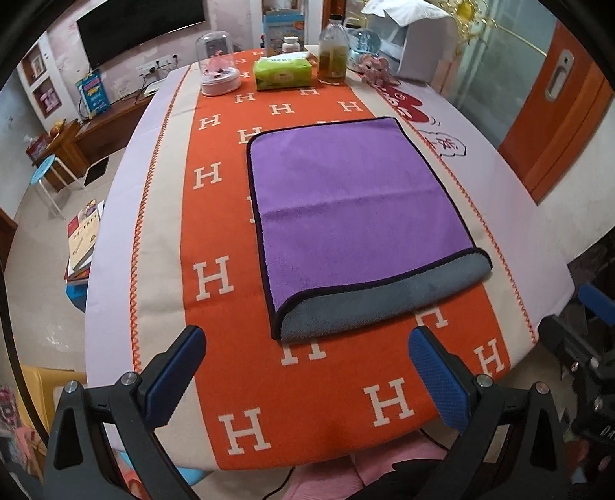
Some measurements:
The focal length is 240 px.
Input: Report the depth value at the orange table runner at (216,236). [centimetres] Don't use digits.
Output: Twenty-nine centimetres
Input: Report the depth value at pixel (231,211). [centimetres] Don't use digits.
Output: Thirty-one centimetres
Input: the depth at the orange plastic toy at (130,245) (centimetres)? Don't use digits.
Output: No orange plastic toy in this image
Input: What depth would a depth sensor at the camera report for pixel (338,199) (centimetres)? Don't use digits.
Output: Thirty-two centimetres
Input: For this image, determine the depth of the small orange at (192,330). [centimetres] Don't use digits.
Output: Can't see any small orange
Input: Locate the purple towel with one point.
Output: (345,205)
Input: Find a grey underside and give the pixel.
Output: (376,303)
